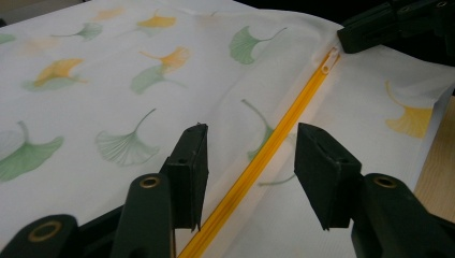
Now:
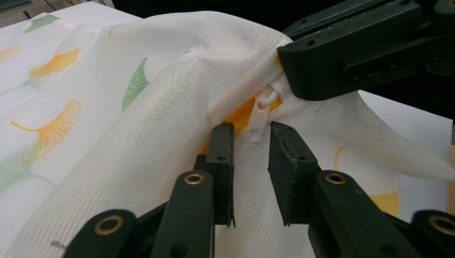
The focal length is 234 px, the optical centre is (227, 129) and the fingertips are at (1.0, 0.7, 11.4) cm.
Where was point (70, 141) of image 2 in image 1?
[188, 68]
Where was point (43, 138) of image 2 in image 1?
[166, 63]
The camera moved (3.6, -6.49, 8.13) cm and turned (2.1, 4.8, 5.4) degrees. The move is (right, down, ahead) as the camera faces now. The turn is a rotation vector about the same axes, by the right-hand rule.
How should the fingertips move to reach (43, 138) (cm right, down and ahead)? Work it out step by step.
Same point in image 1: (166, 63)
Lens distortion: small
With the camera's turn undone = (166, 63) rotated by (-2.1, -4.8, -5.4) degrees = (140, 78)
Shift in x = 140 - 43 = 97 px
Pixels from centre = 140 - 227 = -87 px
Depth = (focal length × move right - pixels from centre × move ahead) / shift = (234 × 3.6 - (-87) × 8.13) / 97 = (842.4 - (-707.31)) / 97 = 1549.71 / 97 = 16.0 cm
Right of the camera ≈ -12.8 cm
Down from the camera ≈ 0.6 cm
Offset = (right, down, depth) - fingertips = (-12.8, 0.6, 16.0) - (1.0, 0.7, 11.4) = (-13.8, -0.1, 4.6) cm
Would closing now pinch that exact spot? no
